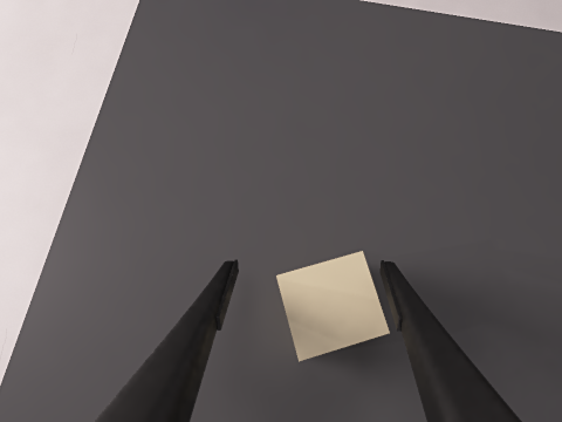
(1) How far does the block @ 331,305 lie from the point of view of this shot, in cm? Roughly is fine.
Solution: Its depth is about 17 cm.
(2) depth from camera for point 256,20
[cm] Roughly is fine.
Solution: Around 27 cm.
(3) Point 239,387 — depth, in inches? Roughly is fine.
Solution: I'd estimate 8 in.
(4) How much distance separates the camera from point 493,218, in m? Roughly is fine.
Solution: About 0.22 m.
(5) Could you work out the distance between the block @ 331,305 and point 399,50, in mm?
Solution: Best guess: 179 mm.
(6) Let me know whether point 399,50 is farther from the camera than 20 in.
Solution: no
